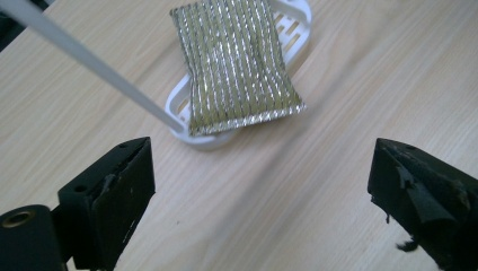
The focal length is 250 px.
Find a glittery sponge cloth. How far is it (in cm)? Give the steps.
Location: (245, 95)
Edge pixels: (188, 71), (280, 50)
Apparent size = √((280 - 188)² + (71 - 50)²) = 94 px
Physical size ≈ 8.1 cm
Depth = focal length · physical size / apparent size = 250 · 8.1 / 94 = 21.5 cm
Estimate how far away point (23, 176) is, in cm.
25.2
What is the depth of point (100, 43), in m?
0.284
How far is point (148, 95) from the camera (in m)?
0.252
